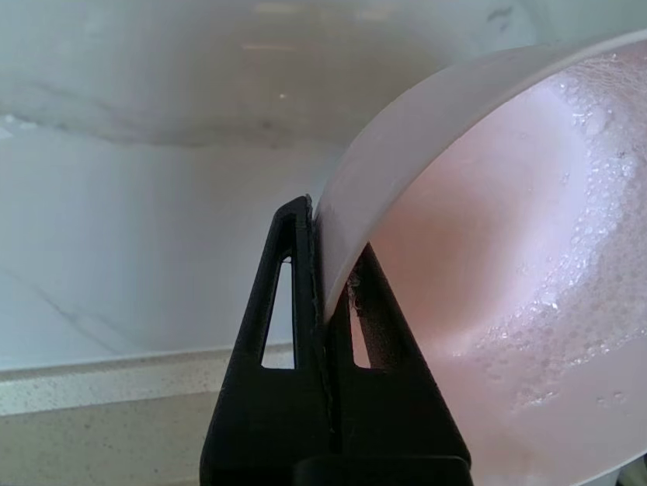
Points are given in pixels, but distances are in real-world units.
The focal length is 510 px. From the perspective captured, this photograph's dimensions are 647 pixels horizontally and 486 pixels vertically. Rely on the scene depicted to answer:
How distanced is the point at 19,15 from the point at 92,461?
0.359 meters

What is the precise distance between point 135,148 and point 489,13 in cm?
28.8

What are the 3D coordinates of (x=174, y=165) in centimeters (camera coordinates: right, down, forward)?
(-11.4, -6.0, 38.1)

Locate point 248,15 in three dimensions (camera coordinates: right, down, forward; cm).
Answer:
(-5.2, -15.5, 34.4)

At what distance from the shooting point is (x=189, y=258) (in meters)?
0.429

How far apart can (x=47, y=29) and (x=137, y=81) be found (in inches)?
2.46

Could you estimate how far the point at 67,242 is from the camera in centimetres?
38.3

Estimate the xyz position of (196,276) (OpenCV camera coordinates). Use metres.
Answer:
(-0.112, 0.029, 0.441)

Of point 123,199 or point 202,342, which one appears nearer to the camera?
point 123,199

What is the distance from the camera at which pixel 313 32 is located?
36.5 cm

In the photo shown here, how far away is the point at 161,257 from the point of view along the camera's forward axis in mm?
418

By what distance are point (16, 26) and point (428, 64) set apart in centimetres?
29.5

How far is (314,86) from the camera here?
387 millimetres

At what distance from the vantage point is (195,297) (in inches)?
17.79

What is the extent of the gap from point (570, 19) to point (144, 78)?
13.37 inches

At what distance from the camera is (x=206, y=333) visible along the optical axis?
0.478 meters

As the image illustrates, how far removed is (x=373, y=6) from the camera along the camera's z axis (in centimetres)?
37.2

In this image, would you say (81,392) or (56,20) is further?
(81,392)

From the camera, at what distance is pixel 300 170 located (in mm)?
420

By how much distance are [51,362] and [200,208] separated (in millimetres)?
202

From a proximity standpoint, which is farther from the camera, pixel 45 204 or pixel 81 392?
pixel 81 392
